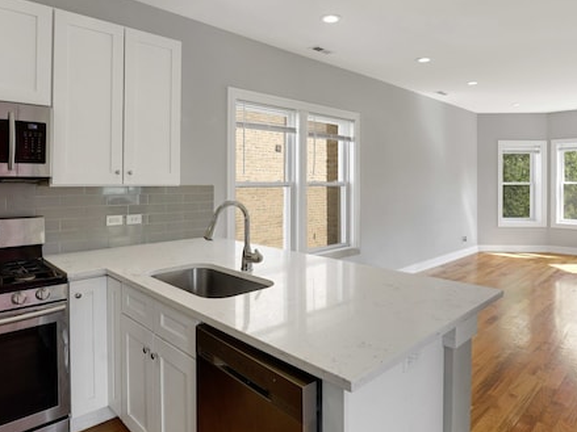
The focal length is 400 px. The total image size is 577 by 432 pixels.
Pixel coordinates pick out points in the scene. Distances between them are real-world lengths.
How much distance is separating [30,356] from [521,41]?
14.5 feet

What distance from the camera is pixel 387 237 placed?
537cm

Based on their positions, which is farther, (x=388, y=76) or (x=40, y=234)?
(x=388, y=76)

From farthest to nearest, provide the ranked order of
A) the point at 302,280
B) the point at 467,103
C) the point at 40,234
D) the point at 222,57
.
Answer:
the point at 467,103 > the point at 222,57 > the point at 40,234 > the point at 302,280

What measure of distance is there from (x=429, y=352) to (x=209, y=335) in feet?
2.57

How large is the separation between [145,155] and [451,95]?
508 cm

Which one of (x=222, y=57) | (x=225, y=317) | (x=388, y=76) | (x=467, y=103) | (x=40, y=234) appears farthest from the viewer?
(x=467, y=103)

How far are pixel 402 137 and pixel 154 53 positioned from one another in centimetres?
388

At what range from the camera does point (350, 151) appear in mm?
4785

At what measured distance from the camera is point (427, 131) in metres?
6.12

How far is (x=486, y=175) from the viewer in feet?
25.6

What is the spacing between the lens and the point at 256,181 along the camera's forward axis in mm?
3812

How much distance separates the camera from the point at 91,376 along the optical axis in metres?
2.22

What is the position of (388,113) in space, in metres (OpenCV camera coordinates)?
(1.32, -1.37, 5.27)

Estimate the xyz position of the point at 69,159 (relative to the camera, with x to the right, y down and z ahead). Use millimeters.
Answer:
(-1250, -325, 2277)

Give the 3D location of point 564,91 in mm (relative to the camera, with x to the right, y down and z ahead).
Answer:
(4014, -1823, 5761)

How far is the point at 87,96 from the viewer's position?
2.31 meters

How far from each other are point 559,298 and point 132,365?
4.88 metres

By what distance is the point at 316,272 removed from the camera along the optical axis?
210 cm

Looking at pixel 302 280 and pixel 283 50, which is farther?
pixel 283 50

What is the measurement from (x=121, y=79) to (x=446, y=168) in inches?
219

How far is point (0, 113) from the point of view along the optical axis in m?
2.03

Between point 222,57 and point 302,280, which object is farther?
point 222,57
